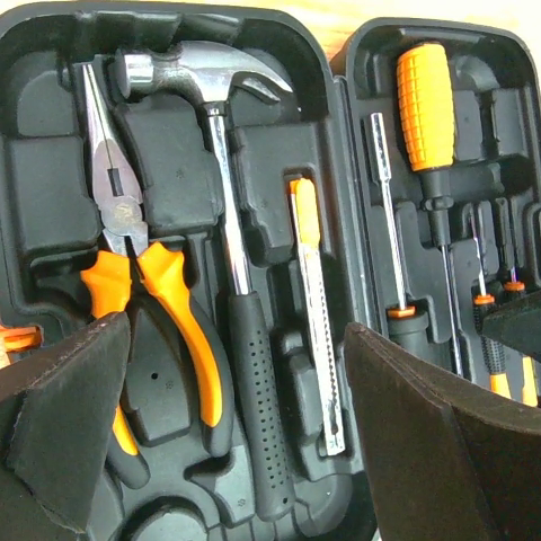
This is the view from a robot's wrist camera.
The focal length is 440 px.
To get the screwdriver near 424,72 out of the picture by the longest sideways route, do I slide it left or right?

left

Was the camera aimed too far right to have the case near 43,225 centred?

yes

